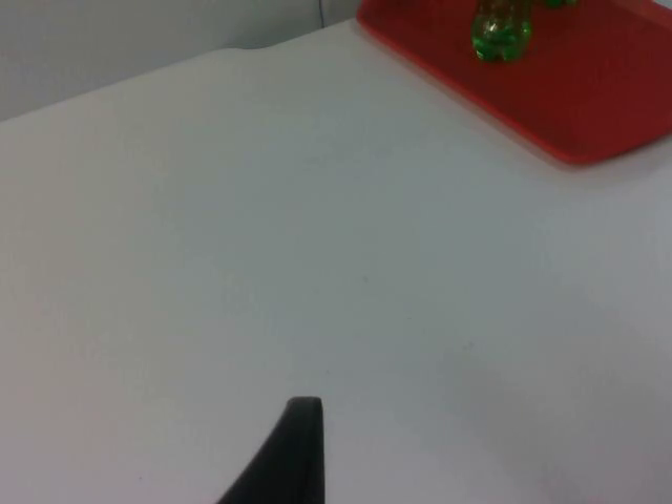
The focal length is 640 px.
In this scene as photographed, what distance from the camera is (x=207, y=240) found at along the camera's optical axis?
545 millimetres

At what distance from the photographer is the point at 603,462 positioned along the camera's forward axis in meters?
0.395

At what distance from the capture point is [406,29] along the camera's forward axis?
28.83 inches

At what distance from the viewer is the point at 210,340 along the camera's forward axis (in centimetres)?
47.7

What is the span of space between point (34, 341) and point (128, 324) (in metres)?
0.070

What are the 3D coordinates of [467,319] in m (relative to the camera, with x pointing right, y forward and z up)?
(0.094, 0.472, -0.041)

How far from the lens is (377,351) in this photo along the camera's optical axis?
46.0 cm

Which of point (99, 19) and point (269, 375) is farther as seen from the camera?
point (99, 19)

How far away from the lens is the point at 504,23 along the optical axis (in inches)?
25.33

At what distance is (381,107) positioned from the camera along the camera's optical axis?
0.647 m

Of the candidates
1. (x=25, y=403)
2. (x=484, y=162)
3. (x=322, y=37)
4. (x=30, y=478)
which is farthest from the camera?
(x=322, y=37)

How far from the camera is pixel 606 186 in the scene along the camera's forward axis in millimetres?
549

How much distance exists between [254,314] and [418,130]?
0.253m

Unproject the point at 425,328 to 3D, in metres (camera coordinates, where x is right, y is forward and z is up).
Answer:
(0.063, 0.470, -0.047)

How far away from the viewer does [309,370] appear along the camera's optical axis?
1.491ft

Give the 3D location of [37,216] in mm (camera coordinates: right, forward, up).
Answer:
(-271, 581, 42)

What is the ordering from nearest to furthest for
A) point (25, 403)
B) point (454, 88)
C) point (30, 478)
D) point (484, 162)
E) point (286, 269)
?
point (30, 478), point (25, 403), point (286, 269), point (484, 162), point (454, 88)

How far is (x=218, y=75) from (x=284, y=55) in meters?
0.076

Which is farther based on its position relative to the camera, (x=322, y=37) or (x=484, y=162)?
(x=322, y=37)

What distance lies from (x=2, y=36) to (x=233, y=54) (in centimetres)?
23.3

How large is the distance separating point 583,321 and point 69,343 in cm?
37.7

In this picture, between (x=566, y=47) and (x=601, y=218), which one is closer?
(x=601, y=218)

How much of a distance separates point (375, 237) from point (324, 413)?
16.3 cm
